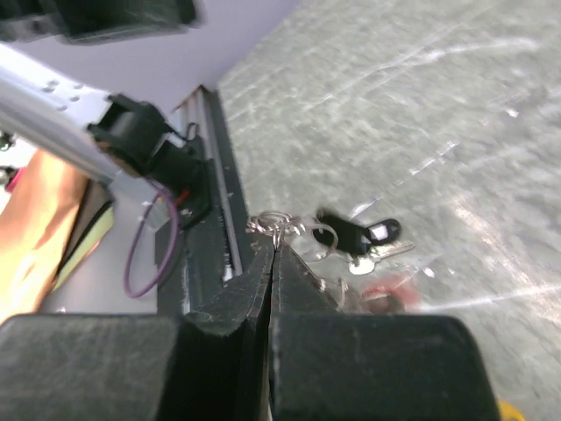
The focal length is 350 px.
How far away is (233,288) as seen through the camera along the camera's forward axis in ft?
0.32

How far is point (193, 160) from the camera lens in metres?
0.52

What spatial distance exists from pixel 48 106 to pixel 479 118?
1.517 feet

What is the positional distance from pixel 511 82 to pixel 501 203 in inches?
4.56

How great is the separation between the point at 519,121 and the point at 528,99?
2.1 cm

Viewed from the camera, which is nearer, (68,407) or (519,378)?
(68,407)

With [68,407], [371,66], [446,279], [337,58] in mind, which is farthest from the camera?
[337,58]

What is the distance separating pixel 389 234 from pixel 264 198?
172mm

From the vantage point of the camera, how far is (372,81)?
0.39 meters

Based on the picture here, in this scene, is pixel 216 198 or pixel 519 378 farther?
pixel 216 198

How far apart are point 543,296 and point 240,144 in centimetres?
40.6

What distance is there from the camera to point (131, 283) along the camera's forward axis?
49.1 cm

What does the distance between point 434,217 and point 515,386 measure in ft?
0.39

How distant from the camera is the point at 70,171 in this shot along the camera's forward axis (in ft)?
2.75

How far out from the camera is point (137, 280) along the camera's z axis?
48.4 centimetres

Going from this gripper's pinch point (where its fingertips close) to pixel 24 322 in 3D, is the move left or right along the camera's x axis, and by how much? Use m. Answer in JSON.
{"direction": "left", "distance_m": 0.021}

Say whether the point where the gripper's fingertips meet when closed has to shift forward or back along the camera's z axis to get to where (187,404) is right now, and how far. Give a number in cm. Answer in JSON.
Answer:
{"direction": "back", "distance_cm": 11.2}

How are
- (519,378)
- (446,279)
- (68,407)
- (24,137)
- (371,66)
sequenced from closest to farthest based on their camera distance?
1. (68,407)
2. (519,378)
3. (446,279)
4. (371,66)
5. (24,137)

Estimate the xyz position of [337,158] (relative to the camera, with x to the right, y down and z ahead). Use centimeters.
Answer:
(5.4, -5.3, 36.3)

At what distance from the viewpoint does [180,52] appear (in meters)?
0.68

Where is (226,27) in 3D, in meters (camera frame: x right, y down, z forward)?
(-0.119, -0.355, 0.672)

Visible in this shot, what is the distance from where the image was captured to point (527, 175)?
0.771 feet

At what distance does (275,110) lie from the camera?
0.49m

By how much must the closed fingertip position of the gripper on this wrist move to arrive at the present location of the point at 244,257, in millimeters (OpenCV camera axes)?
(-41, 35, 227)

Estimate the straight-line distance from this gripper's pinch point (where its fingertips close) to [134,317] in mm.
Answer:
116

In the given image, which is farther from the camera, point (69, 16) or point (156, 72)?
point (156, 72)

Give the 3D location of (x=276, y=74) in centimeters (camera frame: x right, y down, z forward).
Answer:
(-1.7, -21.7, 55.5)
